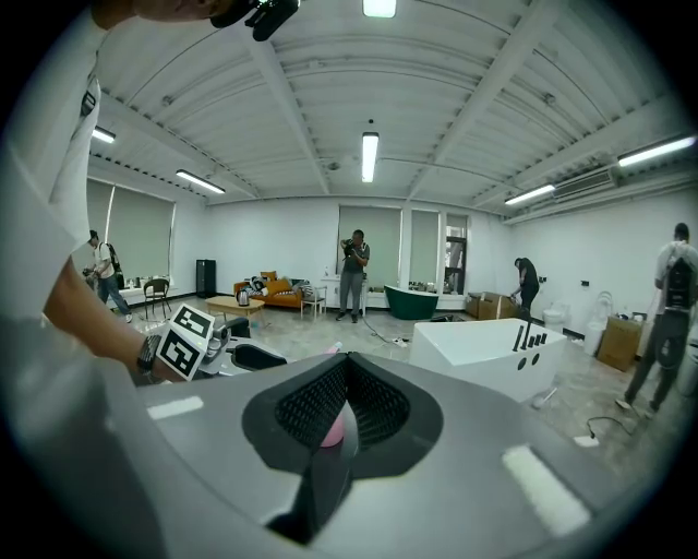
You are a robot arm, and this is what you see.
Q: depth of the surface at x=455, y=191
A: It's about 3.22 metres away.
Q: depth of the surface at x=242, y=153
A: It's about 2.16 metres away.
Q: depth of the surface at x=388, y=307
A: It's about 3.81 metres away.
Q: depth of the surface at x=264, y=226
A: It's about 4.01 metres away.
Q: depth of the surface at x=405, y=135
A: It's about 1.83 metres away.
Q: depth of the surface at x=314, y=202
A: It's about 3.92 metres away.
